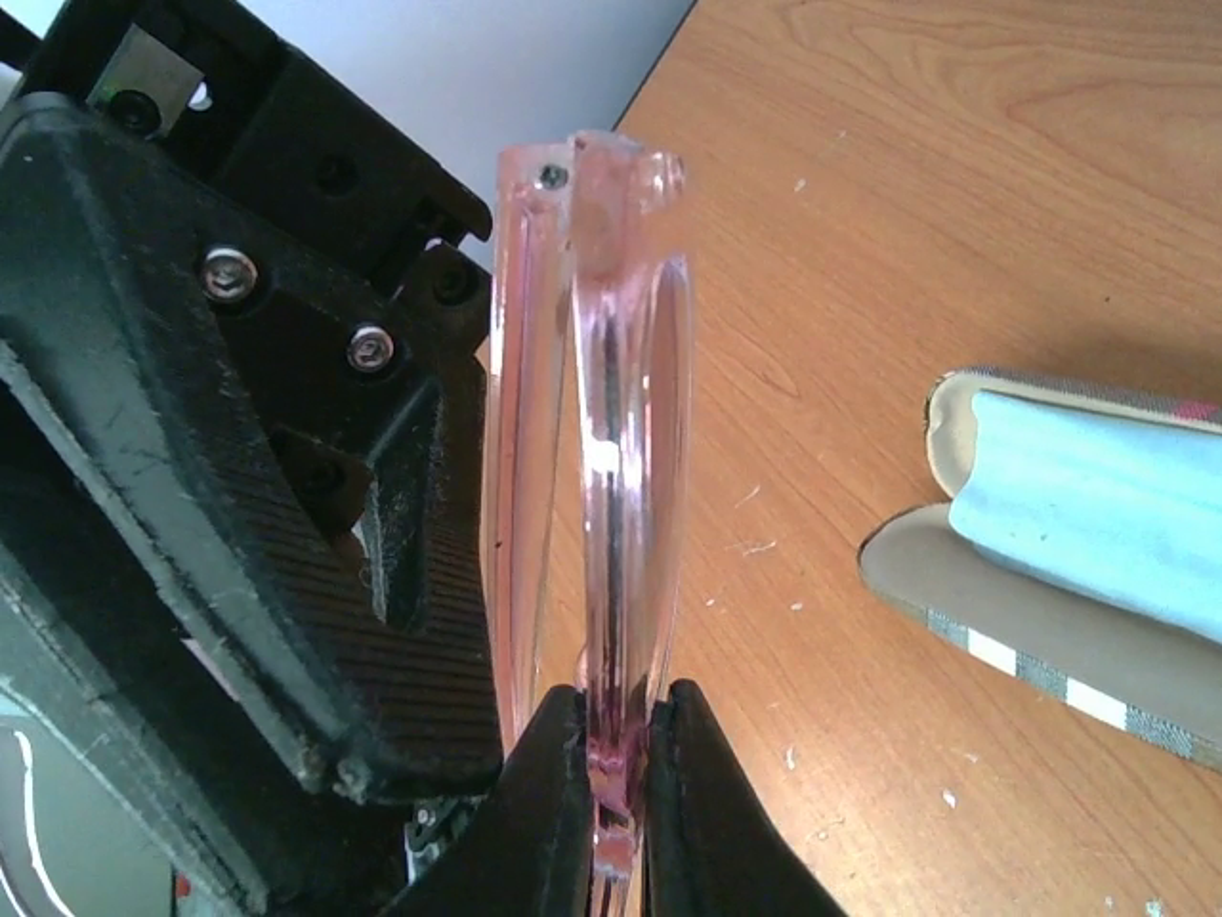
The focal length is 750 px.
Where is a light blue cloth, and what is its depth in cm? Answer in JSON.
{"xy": [1096, 505], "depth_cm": 26.4}
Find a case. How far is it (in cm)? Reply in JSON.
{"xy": [1142, 677], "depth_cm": 22.3}
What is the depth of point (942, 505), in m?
0.310
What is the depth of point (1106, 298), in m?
0.294
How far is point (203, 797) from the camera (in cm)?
6.2
